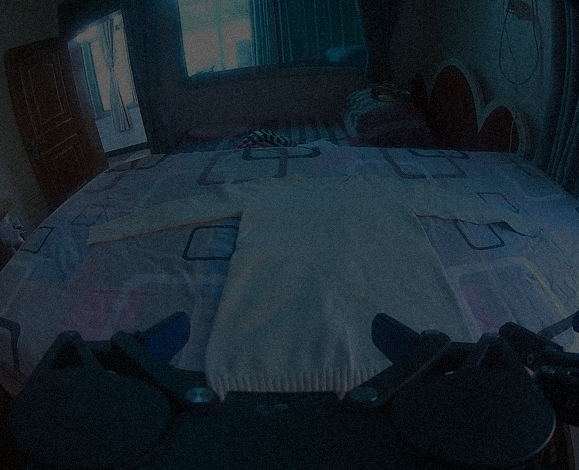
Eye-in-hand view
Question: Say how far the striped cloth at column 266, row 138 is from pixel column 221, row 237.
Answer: 96.5 cm

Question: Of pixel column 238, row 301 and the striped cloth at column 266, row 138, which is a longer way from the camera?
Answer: the striped cloth at column 266, row 138

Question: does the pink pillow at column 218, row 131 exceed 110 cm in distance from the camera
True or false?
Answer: true

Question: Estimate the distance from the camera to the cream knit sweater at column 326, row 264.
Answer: 46.3 cm

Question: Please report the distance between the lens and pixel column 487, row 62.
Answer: 107.0 cm

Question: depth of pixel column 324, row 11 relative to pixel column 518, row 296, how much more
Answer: 187.6 cm

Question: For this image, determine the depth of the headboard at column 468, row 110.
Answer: 131.1 cm

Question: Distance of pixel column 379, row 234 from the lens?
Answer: 52.5 cm

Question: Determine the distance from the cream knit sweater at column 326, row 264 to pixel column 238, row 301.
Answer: 15.7 cm

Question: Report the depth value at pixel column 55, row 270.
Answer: 46.8 cm

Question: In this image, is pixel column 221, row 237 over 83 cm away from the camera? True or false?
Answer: false

